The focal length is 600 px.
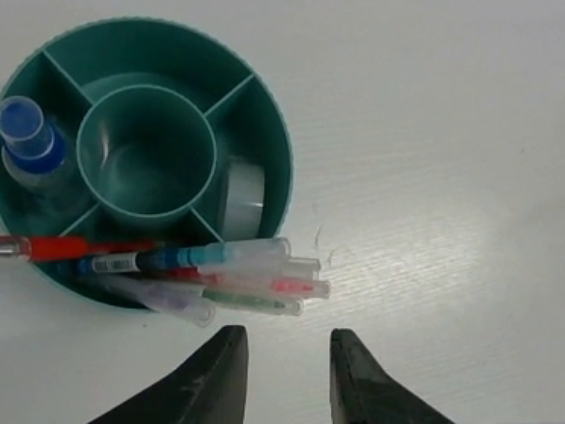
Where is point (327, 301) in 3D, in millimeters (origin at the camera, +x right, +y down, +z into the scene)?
(31, 62, 407)

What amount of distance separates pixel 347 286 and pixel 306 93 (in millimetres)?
139

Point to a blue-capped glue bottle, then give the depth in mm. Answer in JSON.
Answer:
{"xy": [31, 142], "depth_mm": 234}

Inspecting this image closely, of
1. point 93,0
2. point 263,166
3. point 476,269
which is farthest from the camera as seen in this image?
point 476,269

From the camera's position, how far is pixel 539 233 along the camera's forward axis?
0.45 metres

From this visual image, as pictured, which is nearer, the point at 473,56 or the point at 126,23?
the point at 126,23

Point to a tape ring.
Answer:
(246, 190)

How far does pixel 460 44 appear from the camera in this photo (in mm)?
461

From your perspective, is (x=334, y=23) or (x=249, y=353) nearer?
(x=249, y=353)

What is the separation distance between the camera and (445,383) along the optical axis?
416mm

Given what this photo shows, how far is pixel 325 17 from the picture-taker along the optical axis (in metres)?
0.44

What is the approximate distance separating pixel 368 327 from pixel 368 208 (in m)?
0.08

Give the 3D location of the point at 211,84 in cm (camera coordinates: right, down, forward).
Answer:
(-4.0, -7.3, 35.5)

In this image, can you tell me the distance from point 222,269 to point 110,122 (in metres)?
0.10

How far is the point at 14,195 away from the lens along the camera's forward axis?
0.966 feet

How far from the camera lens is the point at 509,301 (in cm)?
43.7

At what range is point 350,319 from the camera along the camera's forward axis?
409mm

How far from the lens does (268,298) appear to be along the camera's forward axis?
264 millimetres

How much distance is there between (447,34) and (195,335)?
0.29 meters

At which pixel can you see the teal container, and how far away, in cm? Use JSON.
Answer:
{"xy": [265, 129], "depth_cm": 33.6}
